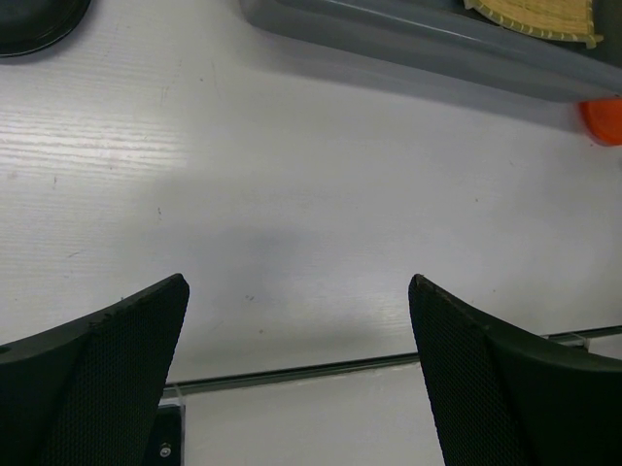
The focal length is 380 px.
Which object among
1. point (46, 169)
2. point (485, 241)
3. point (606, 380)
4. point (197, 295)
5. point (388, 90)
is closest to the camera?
point (606, 380)

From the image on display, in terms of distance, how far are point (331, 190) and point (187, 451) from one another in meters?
0.30

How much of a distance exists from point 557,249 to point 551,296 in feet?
0.23

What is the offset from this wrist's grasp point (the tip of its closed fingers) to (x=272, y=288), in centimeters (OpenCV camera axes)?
(-3.4, 3.7, 24.5)

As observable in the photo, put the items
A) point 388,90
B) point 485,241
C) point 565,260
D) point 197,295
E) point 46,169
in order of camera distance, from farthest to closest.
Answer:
point 565,260 > point 485,241 > point 388,90 > point 197,295 > point 46,169

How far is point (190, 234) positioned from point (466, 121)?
343 mm

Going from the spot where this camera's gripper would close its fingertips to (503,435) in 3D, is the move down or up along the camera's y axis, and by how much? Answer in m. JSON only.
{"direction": "down", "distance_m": 0.023}

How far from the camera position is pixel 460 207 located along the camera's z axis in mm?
469

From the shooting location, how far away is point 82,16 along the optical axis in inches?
11.53

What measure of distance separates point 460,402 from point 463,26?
0.26 metres

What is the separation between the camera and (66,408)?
76mm

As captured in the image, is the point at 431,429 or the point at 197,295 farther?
the point at 431,429

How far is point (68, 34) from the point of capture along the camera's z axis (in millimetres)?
298

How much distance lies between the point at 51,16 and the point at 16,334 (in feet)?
0.83

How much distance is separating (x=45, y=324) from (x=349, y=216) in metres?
0.30

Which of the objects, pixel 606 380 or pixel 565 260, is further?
pixel 565 260

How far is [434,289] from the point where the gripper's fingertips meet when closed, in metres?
0.05

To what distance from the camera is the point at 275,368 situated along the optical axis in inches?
16.14

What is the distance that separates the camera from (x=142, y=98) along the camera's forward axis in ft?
1.06

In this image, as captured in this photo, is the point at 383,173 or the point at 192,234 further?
the point at 383,173

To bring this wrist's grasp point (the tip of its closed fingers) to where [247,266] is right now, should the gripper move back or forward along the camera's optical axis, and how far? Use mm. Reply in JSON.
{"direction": "forward", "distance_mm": 232}

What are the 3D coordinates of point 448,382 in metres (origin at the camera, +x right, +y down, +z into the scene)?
(0.037, 0.040, 0.103)

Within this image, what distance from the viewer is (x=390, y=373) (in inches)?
18.18

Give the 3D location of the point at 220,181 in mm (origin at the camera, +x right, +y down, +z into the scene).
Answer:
(-85, -52, 359)

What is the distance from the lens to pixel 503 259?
1.673 ft

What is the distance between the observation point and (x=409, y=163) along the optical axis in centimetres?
43.3

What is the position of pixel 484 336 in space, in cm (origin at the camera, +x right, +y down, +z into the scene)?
(3.9, 2.3, 8.6)
